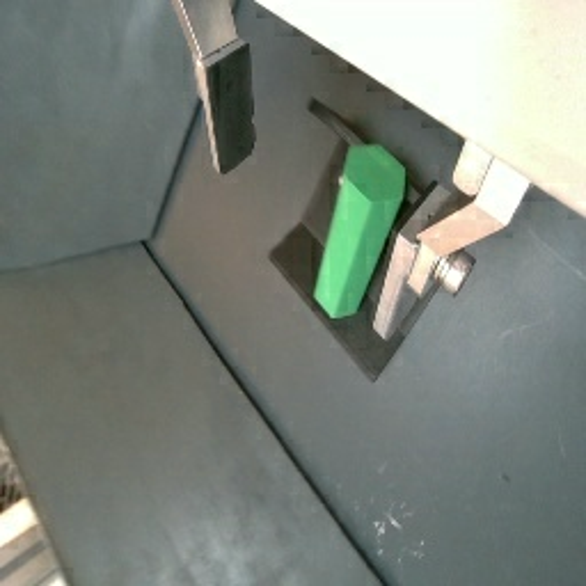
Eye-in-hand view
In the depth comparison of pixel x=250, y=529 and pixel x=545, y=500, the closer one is pixel x=545, y=500.
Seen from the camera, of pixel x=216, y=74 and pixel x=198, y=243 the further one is pixel x=198, y=243.
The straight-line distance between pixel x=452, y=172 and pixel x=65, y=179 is 15.5 in.
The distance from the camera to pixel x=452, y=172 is 10.5 in.
